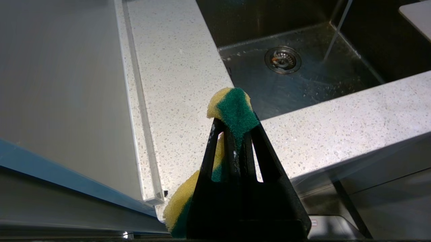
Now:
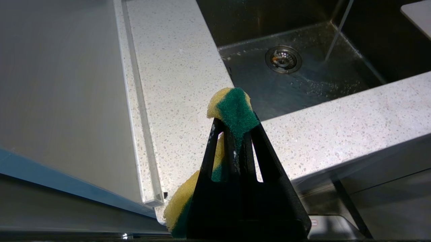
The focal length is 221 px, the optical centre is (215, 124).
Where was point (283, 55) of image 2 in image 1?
[283, 55]
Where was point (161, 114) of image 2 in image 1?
[162, 113]
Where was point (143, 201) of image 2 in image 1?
[144, 199]
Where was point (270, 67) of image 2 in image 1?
[270, 68]
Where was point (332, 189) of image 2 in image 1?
[332, 189]
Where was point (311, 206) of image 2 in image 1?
[311, 206]
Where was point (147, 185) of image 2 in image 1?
[147, 183]
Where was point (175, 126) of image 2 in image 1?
[175, 125]
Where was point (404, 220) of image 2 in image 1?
[403, 220]
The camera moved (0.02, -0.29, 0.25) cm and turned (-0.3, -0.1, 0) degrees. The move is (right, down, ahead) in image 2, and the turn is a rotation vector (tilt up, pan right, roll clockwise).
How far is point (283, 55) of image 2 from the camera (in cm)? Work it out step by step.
Match in image 1: (283, 55)
Lens distortion: small
Without the rotation = (283, 55) rotated by (0.3, 0.1, 0) degrees = (284, 54)
Shift in x = 284 - 283 = 1 px, too small to triangulate
Estimated depth ≈ 68.7 cm
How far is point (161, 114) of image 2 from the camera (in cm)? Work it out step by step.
Match in image 1: (162, 113)
Lens distortion: small
Without the rotation = (162, 113) rotated by (0.3, 0.1, 0) degrees = (162, 112)
Shift in y = 112 - 114 = -2 px, too small to triangulate
Estimated depth ≈ 35.2 cm
